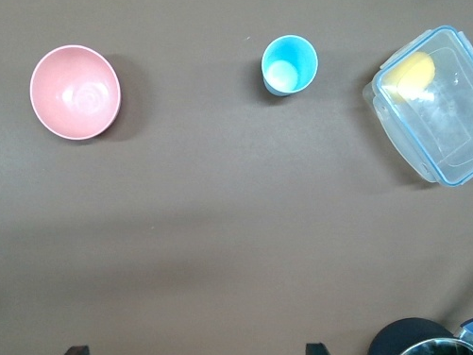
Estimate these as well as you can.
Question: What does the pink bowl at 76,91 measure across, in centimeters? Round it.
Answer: Close to 13 centimeters.

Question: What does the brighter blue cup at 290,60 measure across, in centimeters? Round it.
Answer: Close to 8 centimeters.

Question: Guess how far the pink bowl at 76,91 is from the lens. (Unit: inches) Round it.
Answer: 22 inches, roughly.

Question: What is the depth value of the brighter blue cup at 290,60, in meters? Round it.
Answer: About 0.56 meters from the camera.

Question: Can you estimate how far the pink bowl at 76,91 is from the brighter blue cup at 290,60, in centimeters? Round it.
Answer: About 34 centimeters.

